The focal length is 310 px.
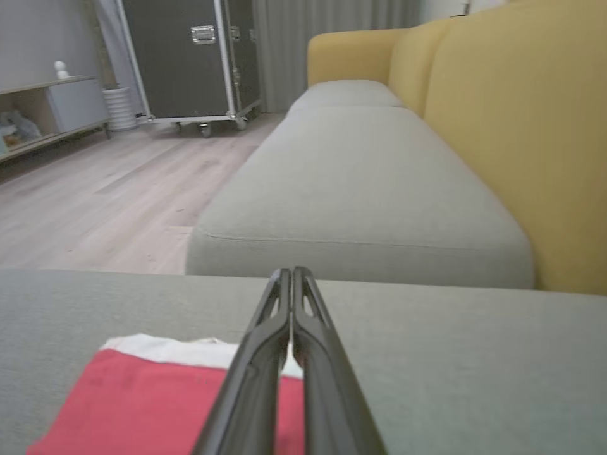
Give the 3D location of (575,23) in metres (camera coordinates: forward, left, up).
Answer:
(0.480, -0.403, 0.302)

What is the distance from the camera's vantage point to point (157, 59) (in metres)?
2.235

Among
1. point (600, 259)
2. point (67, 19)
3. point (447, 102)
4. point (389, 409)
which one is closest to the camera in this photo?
point (389, 409)

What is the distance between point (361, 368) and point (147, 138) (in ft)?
9.213

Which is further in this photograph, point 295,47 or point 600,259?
point 295,47

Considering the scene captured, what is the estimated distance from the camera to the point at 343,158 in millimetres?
713

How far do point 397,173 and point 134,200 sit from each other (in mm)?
1290

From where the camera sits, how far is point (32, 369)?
0.719 ft

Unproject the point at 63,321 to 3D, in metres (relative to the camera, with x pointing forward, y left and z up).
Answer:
(0.271, 0.225, -0.088)

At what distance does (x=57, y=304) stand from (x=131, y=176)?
1680mm

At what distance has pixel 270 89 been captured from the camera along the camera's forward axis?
129.38 inches

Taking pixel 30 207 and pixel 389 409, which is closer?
pixel 389 409

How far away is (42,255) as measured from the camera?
3.502 feet

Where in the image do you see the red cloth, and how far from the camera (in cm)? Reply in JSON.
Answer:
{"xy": [155, 405], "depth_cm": 15.7}

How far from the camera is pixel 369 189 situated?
562mm

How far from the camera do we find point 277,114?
3174 mm

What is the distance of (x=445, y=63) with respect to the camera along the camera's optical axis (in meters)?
1.112

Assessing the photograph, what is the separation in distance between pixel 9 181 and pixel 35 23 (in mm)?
1332
